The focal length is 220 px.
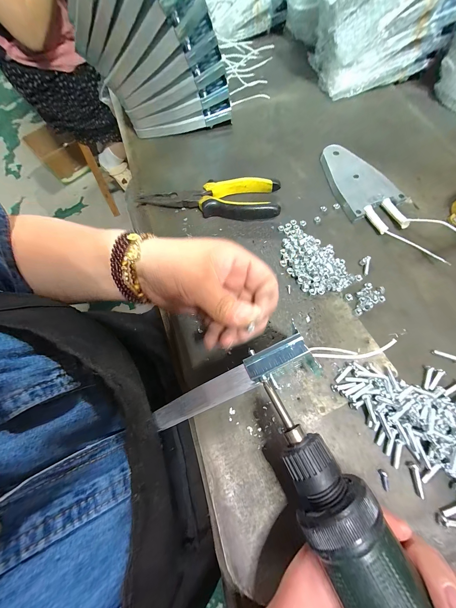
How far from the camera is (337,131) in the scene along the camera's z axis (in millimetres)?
357

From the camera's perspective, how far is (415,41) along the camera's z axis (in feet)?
1.115

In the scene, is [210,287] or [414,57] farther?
[414,57]

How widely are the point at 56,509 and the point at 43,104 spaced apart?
1.213m

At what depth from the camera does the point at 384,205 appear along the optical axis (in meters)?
0.285

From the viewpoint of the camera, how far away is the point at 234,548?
0.171 m

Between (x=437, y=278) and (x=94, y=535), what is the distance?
1.212 ft

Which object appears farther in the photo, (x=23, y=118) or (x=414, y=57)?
(x=23, y=118)

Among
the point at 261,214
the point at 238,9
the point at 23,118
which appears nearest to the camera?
the point at 261,214

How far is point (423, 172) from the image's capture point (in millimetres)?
324

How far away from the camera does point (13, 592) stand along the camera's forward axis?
0.309ft

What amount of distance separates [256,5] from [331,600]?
2.765 ft

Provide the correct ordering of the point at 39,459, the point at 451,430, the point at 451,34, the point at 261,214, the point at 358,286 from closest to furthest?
1. the point at 39,459
2. the point at 451,430
3. the point at 358,286
4. the point at 261,214
5. the point at 451,34

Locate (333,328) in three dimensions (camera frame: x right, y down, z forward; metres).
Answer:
(0.111, 0.026, 0.230)

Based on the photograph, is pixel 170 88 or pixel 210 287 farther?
pixel 170 88

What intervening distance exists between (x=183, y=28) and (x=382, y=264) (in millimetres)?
377

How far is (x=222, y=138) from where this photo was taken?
1.176 ft

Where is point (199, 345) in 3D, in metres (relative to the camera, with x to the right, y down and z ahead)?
(-0.031, 0.045, 0.238)

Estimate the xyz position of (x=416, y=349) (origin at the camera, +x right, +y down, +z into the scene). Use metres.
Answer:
(0.194, 0.047, 0.225)

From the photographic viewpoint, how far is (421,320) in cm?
23.6

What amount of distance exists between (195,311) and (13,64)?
1.104 m

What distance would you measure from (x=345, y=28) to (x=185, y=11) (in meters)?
0.239

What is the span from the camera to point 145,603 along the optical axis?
159 mm
